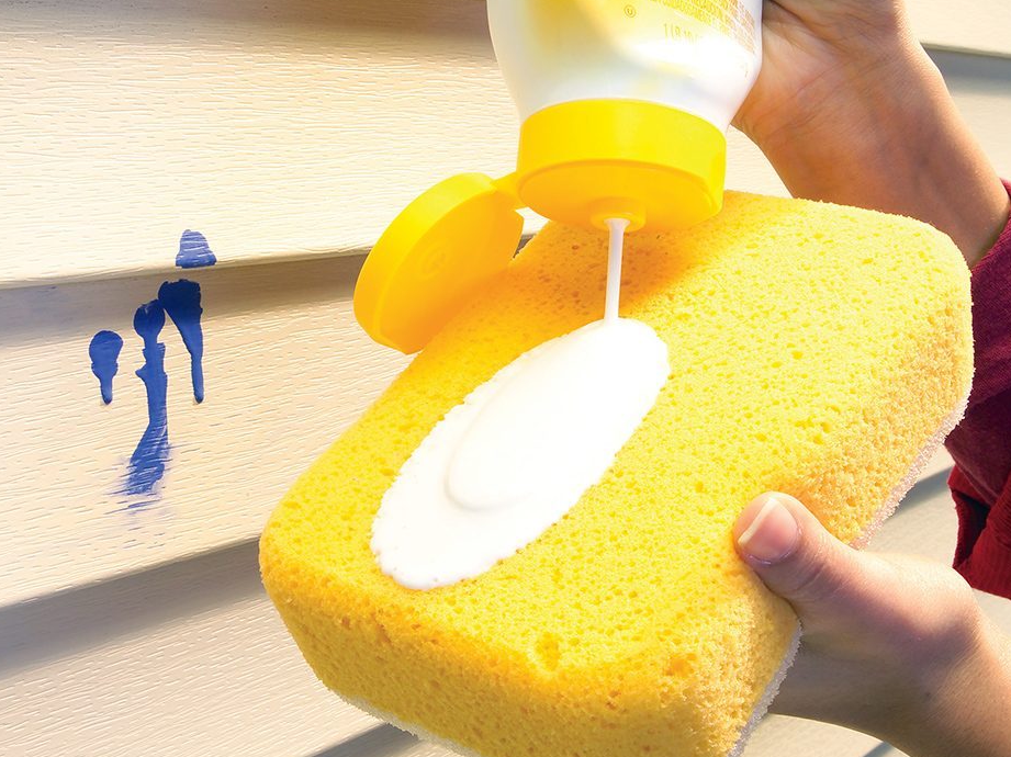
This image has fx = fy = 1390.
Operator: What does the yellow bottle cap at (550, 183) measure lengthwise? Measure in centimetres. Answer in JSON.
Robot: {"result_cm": 9.6}
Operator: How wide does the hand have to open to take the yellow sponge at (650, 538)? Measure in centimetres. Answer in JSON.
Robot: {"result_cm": 10.6}
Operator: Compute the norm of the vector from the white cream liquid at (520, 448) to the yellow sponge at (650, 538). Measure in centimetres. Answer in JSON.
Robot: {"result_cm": 3.7}
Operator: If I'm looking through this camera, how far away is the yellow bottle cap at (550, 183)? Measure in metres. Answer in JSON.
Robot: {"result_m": 0.335}
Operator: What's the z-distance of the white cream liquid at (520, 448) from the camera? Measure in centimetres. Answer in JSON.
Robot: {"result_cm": 31.5}
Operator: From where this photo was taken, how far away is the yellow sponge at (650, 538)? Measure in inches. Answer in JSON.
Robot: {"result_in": 11.7}
